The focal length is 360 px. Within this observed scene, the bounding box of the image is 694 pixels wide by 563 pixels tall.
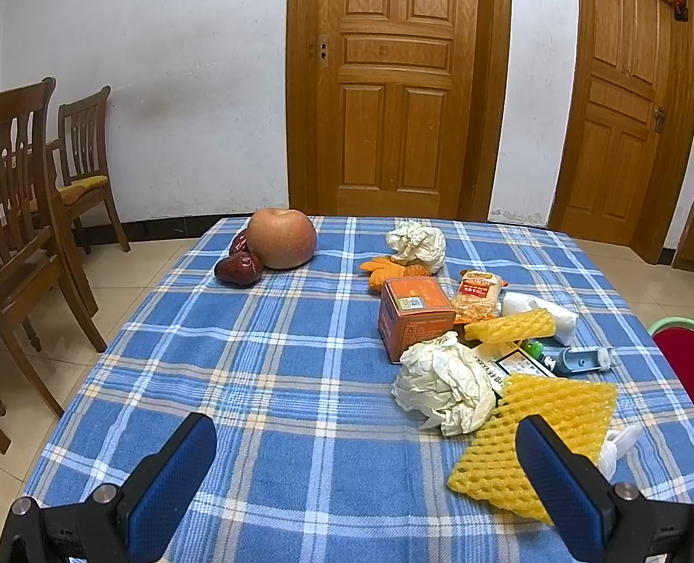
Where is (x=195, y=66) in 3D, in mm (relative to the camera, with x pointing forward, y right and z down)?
(1326, -709, -1010)

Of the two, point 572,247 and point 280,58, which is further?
point 280,58

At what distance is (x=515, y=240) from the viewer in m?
0.452

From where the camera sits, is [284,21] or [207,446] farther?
[284,21]

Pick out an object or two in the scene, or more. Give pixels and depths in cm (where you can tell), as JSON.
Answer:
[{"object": "apple", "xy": [281, 238], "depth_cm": 35.8}, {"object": "snack packet", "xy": [481, 293], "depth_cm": 29.8}, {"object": "blue plaid tablecloth", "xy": [316, 452], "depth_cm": 19.6}, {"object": "flat yellow foam fruit net", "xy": [503, 457]}, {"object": "crumpled off-white paper wad", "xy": [446, 383], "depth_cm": 19.6}, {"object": "orange carton", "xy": [414, 319], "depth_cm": 23.8}]

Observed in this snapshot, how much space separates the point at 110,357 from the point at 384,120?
170.4 centimetres

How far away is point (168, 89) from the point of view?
54.25 inches

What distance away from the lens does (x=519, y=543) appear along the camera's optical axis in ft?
0.447

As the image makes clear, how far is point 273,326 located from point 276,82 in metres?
1.444

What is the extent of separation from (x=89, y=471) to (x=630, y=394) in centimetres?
41.8

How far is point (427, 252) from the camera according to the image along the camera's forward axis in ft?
1.154

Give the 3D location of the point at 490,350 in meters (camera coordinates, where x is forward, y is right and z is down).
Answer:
(0.243, 0.105, 0.049)

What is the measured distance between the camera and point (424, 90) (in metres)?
1.564

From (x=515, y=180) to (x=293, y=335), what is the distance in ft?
5.330

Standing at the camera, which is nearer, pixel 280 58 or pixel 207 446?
pixel 207 446

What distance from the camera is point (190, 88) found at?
138.5 centimetres

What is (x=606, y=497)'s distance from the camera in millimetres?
52

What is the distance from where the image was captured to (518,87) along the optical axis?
51.58 inches
